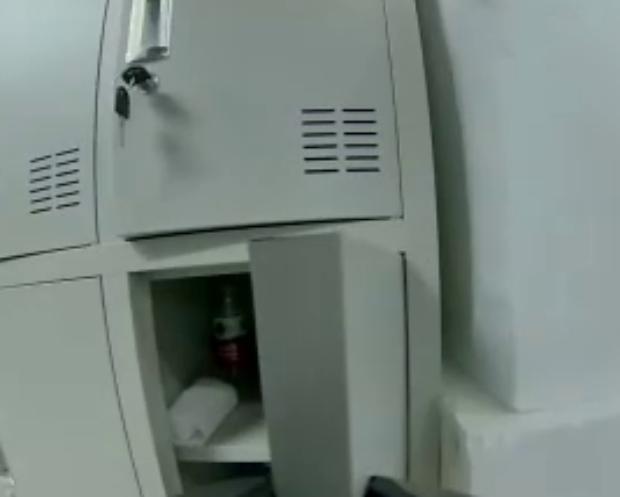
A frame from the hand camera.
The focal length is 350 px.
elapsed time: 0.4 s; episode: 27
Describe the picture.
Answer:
A bank of pale grey metal lockers stands beside a white wall, with a key hanging from an upper lock and a lower door ajar, showing a bottle and a white item on a shelf.
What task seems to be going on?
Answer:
Opening or closing a locker door
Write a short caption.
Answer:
A partly open metal locker with a bottle and a white item inside.
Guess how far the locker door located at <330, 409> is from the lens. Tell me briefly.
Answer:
The locker door located at <330, 409> sits 8.5cm from the camera.
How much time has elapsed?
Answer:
0.4 s
